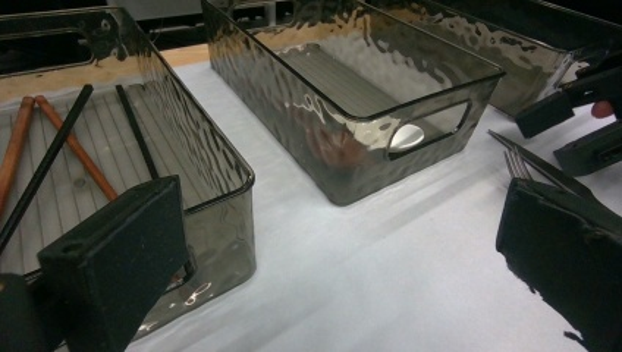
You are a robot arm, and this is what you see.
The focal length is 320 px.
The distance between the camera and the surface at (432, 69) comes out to 29.7 centimetres.
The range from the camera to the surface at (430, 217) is 23.1 centimetres.
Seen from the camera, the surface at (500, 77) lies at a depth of 23.6 centimetres.
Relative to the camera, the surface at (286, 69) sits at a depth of 21.8 centimetres.
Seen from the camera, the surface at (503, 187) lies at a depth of 26.0 centimetres.
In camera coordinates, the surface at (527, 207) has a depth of 7.4 centimetres.
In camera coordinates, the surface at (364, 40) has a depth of 35.7 centimetres.
